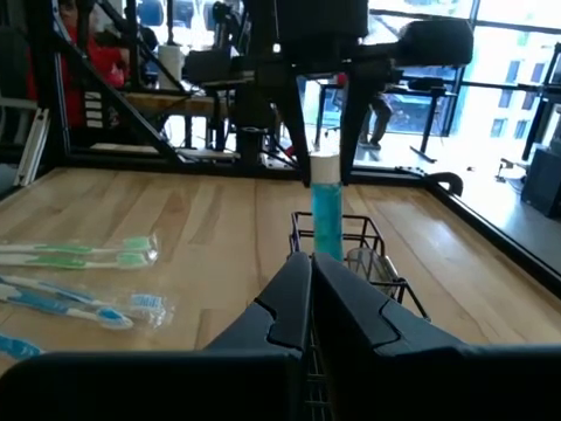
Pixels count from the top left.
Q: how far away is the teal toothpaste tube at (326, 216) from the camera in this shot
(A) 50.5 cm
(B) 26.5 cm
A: B
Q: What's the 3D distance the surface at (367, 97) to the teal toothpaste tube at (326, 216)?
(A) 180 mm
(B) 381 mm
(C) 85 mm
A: C
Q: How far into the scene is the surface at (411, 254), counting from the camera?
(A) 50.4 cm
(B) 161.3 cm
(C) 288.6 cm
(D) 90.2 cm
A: A
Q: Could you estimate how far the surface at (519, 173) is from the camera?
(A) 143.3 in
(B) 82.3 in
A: A
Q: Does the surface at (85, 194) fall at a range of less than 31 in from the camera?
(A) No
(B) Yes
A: B
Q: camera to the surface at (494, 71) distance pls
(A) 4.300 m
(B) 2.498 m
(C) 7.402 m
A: A
